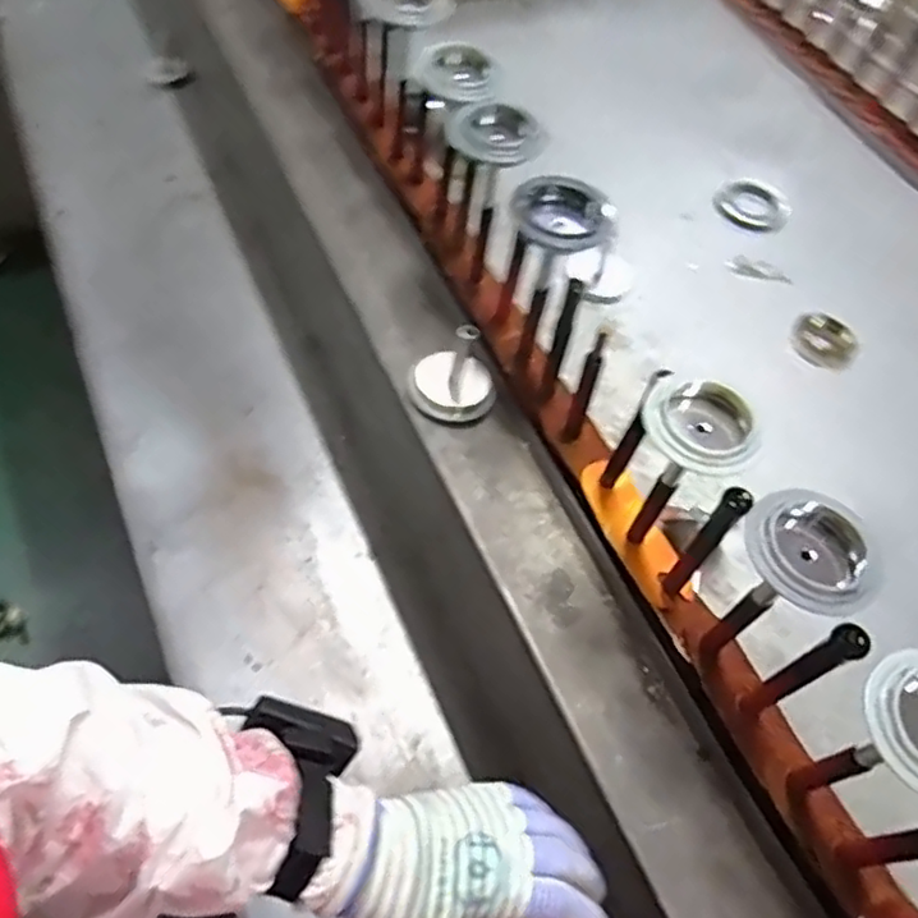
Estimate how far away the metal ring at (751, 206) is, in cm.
90.4
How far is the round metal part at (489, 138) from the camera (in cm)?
63.6
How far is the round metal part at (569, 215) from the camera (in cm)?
59.2
